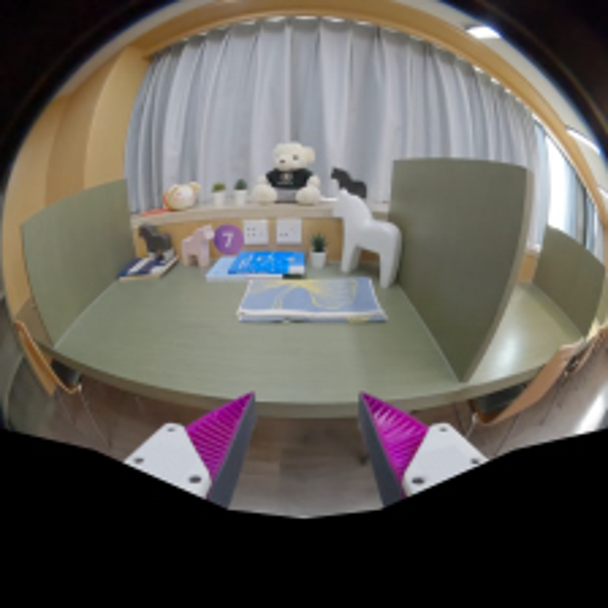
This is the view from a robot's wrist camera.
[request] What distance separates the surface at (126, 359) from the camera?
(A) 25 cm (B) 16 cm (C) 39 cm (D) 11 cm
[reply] C
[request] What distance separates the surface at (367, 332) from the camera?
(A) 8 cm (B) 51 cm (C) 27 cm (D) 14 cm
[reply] B
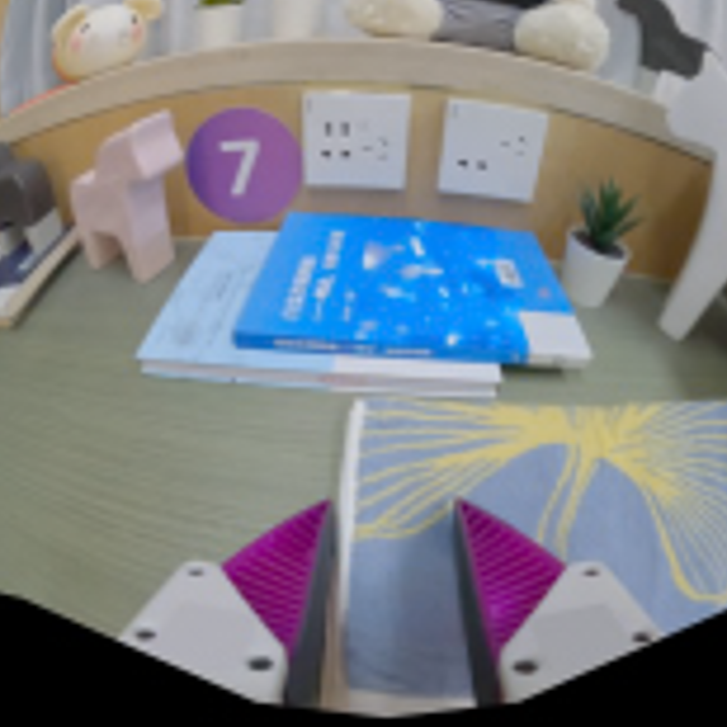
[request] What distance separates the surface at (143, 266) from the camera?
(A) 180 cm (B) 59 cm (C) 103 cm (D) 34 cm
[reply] D
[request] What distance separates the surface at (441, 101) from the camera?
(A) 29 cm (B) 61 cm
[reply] A
